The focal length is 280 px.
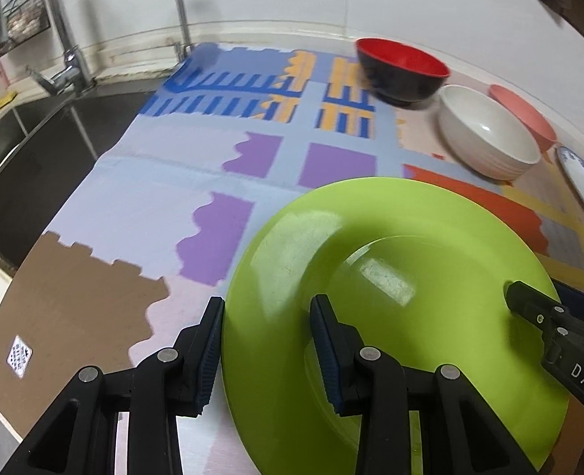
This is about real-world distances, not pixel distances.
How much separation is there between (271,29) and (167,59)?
197 millimetres

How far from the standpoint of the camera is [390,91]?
0.871ft

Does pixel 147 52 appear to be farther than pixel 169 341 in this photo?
Yes

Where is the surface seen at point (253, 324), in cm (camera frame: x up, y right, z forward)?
(-3.7, -1.6, 11.1)

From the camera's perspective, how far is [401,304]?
0.457 feet

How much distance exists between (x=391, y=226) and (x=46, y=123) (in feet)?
1.899

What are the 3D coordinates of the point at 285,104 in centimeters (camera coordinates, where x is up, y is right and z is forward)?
(14.6, -0.5, 27.7)

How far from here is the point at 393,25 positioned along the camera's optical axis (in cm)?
30.1

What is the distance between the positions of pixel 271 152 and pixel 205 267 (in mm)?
117

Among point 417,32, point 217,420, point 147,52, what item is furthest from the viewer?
point 147,52

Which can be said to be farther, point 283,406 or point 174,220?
point 174,220

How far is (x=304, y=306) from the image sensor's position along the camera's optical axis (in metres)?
0.125

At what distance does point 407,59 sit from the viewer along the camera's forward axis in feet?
0.950

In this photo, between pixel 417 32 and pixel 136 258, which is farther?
pixel 417 32

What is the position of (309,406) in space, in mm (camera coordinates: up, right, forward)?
(-70, 9, 98)

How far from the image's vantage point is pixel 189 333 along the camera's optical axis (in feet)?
0.289

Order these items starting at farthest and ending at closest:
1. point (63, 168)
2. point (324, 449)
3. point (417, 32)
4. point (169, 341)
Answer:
point (417, 32) → point (63, 168) → point (169, 341) → point (324, 449)

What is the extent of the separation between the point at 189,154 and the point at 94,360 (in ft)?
0.608

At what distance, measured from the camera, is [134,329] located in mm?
138

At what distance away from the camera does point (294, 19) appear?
327 millimetres

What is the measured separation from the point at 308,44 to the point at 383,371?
43.4 cm

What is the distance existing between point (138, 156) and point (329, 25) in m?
0.338

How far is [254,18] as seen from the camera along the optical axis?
332 mm
